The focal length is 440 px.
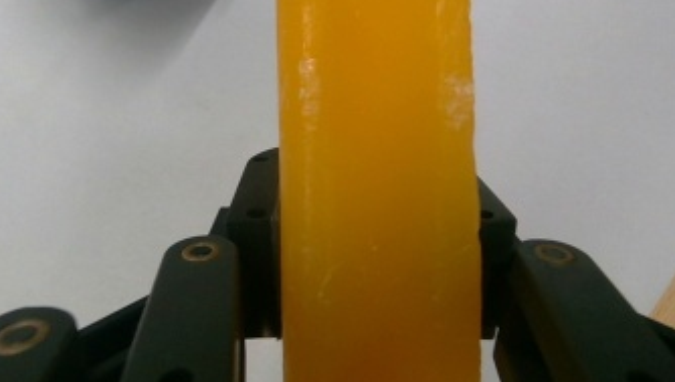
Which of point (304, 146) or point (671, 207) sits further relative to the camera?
point (671, 207)

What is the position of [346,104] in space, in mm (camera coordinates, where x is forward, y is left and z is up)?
(74, -1, 15)

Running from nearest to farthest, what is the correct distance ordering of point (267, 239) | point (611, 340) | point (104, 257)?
point (611, 340) < point (267, 239) < point (104, 257)

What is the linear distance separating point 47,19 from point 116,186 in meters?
0.089

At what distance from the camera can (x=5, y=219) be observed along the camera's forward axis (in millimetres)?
196

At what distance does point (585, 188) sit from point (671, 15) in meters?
0.091

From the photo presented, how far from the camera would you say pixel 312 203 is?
0.073 m

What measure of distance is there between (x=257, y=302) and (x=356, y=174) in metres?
0.032

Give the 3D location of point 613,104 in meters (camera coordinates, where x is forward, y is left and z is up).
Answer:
(0.203, -0.125, 0.040)

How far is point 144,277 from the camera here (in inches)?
7.65

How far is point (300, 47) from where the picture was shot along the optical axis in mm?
74

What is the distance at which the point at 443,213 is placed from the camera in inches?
2.93

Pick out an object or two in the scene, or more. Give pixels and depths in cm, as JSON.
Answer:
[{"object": "orange soap bar", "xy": [378, 197], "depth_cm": 7.4}]

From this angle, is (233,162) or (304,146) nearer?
(304,146)

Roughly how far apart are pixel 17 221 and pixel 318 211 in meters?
0.190

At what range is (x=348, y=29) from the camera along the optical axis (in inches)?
2.92

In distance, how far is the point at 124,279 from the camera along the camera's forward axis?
194 millimetres

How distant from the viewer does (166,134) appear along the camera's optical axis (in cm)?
20.0
